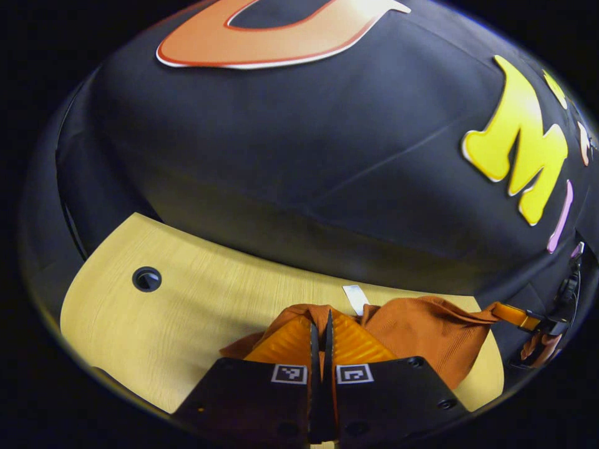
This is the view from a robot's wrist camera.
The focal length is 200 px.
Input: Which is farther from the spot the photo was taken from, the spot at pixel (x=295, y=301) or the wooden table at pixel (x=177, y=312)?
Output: the spot at pixel (x=295, y=301)
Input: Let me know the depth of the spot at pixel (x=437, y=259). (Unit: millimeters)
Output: roughly 288 millimeters
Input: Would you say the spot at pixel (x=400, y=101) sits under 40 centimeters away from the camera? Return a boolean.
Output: true
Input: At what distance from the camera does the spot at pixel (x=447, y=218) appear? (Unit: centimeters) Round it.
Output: roughly 22 centimeters
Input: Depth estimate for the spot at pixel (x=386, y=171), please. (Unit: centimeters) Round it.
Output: roughly 19 centimeters
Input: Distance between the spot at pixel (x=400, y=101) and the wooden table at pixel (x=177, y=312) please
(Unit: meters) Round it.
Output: roughly 0.39 meters
